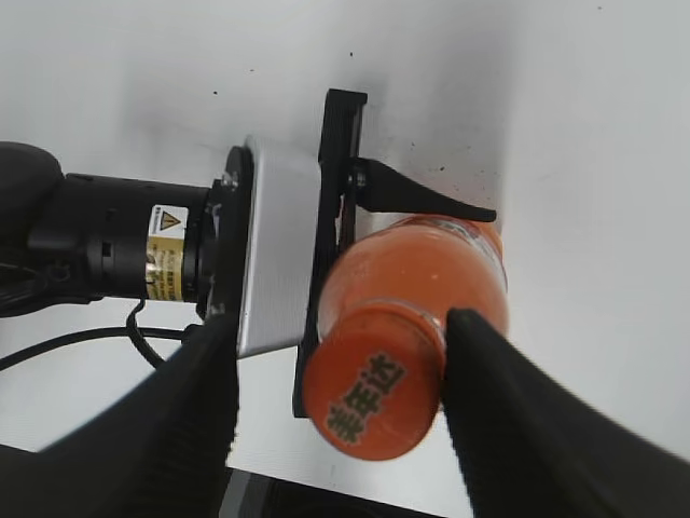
Is the orange cap seen at (374, 372)'s width bigger than 3 inches? no
